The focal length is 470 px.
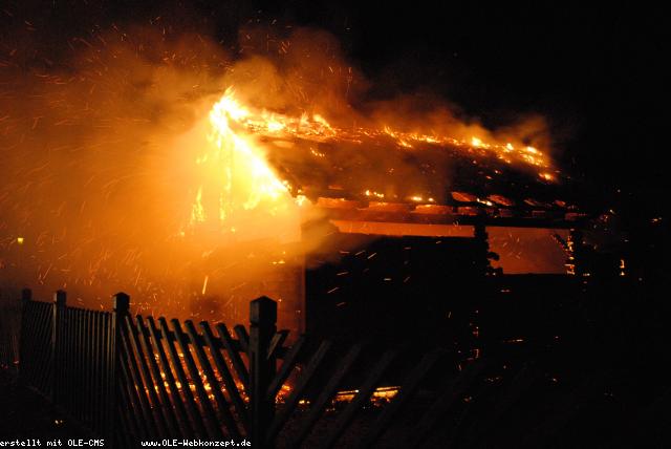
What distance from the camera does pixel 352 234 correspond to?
25.1 feet

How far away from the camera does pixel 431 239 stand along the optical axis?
8.24 metres

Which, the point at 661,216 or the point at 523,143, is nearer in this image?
the point at 661,216

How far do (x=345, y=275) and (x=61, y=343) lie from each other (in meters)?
4.17

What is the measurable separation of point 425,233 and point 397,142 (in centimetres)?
285

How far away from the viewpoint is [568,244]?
10.6m

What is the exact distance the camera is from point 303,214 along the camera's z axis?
7633 millimetres

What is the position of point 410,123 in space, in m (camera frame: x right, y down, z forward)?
(2.71, -3.66, 16.86)

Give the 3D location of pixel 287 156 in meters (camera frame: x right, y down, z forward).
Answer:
(-0.77, -1.09, 7.50)

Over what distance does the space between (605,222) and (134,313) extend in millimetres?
13607

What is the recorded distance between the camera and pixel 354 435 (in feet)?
19.1

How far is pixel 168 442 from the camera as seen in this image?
13.4ft

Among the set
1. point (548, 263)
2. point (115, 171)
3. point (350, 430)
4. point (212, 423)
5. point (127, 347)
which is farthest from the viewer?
point (115, 171)

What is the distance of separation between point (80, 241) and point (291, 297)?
13636mm

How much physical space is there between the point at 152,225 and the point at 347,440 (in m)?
14.0

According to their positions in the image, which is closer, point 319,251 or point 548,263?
point 319,251

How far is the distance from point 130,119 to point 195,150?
287 inches

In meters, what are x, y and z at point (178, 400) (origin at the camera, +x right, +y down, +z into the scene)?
(-1.34, 1.51, 3.99)

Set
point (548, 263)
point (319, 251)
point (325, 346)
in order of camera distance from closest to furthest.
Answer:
1. point (325, 346)
2. point (319, 251)
3. point (548, 263)

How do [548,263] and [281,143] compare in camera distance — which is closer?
[281,143]

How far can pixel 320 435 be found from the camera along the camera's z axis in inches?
230

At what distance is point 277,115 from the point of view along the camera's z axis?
11070 mm

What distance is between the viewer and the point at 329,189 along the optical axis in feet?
22.2
